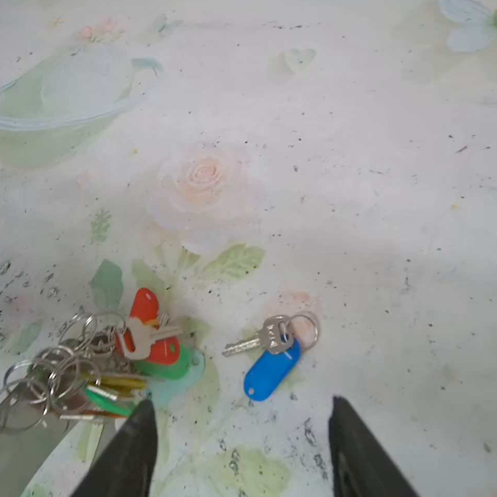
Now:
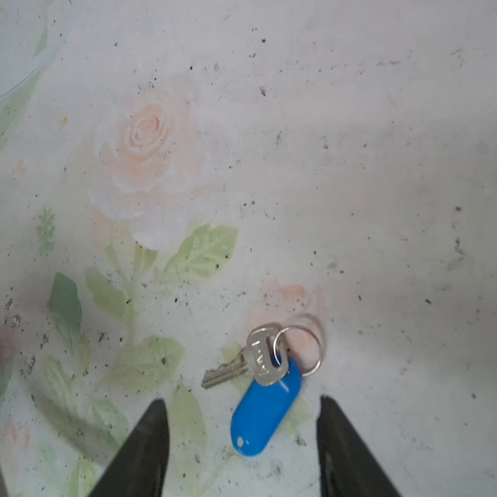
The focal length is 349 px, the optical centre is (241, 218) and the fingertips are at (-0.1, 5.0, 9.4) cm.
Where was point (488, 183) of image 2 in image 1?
[426, 249]
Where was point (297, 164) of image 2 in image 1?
[313, 217]
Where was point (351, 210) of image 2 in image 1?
[344, 251]
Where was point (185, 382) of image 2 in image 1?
[208, 351]
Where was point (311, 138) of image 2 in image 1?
[324, 203]
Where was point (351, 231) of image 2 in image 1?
[343, 263]
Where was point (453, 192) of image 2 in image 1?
[406, 250]
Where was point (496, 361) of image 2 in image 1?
[423, 351]
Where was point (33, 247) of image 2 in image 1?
[85, 236]
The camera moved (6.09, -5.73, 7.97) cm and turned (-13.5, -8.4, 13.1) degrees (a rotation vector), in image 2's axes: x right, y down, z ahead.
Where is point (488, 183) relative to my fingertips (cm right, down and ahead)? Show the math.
In image 1: (426, 249)
Lens distortion: small, but non-square pixels can throw off triangulation
Estimated depth: about 14.8 cm
Right of the camera = (x - centre x) * depth / focal length = (488 - 241) * 14.8 / 349 = 10.5 cm
Down from the camera = (y - centre y) * depth / focal length = (183 - 218) * 14.8 / 349 = -1.5 cm
From the fingertips = (right, down, depth) - fingertips = (10.5, -1.5, 14.8) - (-0.1, 5.0, 9.4) = (10.6, -6.5, 5.4) cm
If I closed now, would that point be between the fingertips? no
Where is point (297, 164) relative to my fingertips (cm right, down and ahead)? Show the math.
In image 1: (313, 217)
Lens distortion: small
Without the rotation = (313, 217) rotated by (13.5, 8.4, -13.1) degrees = (360, 108)
Shift in x = 360 - 297 = 63 px
Pixels from centre = 360 - 241 = 119 px
Depth = (focal length * move right - pixels from centre * move ahead) / shift = (349 * 6.09 - 119 * 7.97) / 63 = (2125.41 - 948.43) / 63 = 1176.98 / 63 = 18.7 cm
Right of the camera: about 3.0 cm
Down from the camera: about -2.7 cm
From the fingertips = (right, down, depth) - fingertips = (3.0, -2.7, 18.7) - (-0.1, 5.0, 9.4) = (3.1, -7.7, 9.3) cm
If I closed now, would that point be between the fingertips? no
